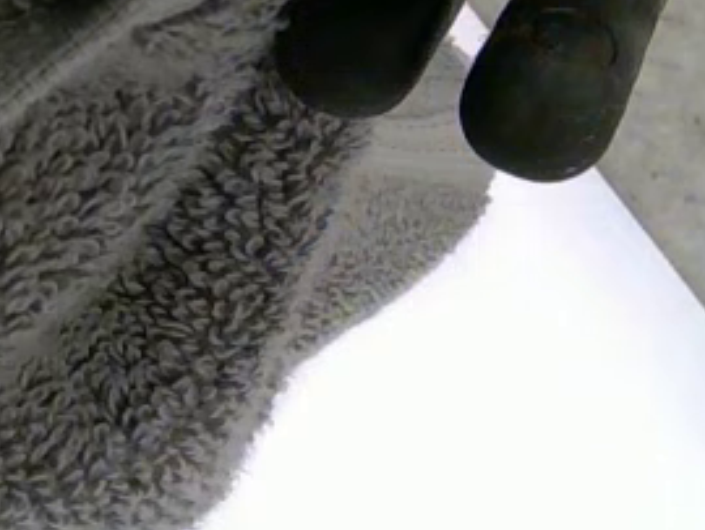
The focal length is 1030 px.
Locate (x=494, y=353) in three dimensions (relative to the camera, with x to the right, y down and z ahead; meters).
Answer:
(0.048, 0.030, 0.367)

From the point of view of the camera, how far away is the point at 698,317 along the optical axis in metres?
0.62

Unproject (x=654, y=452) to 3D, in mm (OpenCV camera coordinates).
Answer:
(115, 72, 425)

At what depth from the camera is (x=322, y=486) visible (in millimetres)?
248

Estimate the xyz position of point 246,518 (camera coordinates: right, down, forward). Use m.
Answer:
(-0.023, 0.053, 0.222)

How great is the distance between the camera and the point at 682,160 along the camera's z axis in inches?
24.71

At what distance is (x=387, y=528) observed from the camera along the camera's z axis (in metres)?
0.26

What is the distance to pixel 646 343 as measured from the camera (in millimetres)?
513

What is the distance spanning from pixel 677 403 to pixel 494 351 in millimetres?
160

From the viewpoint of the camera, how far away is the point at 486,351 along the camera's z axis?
0.36 meters

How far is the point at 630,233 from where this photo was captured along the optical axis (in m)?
0.62

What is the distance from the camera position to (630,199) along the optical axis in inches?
25.35

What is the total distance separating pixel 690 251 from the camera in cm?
63.6
